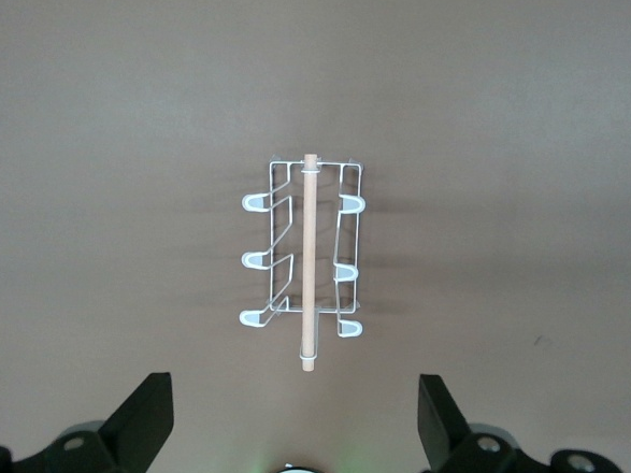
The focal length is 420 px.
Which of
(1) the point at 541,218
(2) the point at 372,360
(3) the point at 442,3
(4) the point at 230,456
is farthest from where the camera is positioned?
(4) the point at 230,456

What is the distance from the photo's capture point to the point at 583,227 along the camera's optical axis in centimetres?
61.8

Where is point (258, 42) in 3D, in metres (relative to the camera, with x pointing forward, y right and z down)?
(0.583, -0.079, -0.271)

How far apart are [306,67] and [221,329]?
16.57 inches

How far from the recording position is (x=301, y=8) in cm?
57.2

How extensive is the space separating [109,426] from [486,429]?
0.728 m

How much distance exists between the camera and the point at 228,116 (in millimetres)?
605

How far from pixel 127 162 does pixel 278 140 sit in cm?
23.0

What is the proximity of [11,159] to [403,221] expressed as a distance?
0.597 m

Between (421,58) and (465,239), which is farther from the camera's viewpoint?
(465,239)

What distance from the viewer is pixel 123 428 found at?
0.114 metres

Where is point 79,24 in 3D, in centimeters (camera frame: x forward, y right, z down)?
(58.7, -33.1, -29.7)

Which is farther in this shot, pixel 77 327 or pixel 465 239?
pixel 77 327

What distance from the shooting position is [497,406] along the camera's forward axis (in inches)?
26.89

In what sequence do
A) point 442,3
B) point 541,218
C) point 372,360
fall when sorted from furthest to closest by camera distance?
point 372,360, point 541,218, point 442,3

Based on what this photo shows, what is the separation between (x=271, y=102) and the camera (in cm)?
59.9

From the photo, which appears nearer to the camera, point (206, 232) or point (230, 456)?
point (206, 232)

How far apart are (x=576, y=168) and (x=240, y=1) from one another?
21.05 inches

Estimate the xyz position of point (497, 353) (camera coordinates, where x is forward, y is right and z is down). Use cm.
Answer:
(66.4, 29.4, 18.9)

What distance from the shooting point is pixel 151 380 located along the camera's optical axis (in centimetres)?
14.6

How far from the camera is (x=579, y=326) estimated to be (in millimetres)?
649

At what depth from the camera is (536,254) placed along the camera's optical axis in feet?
2.062

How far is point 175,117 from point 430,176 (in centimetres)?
38.1
